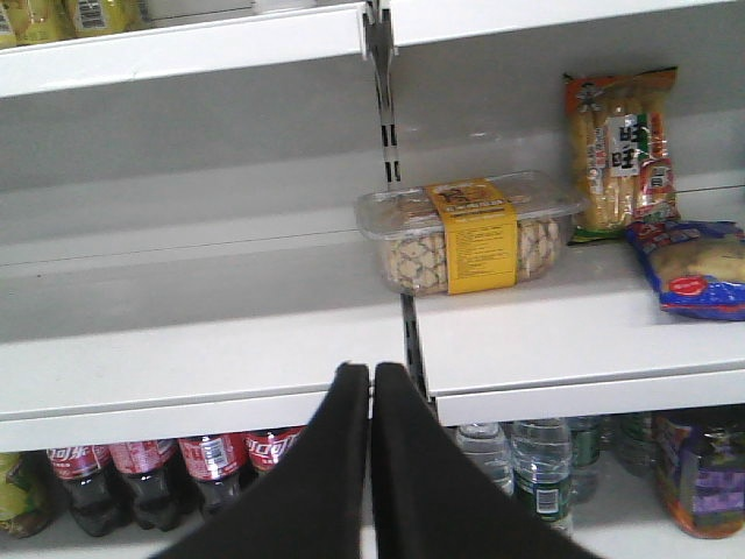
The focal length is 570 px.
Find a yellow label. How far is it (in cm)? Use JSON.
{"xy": [477, 214], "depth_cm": 58.7}
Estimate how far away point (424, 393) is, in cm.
50.5
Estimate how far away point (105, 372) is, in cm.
58.1
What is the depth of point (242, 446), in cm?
69.4
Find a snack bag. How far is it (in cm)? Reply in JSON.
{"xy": [622, 168], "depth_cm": 69.0}
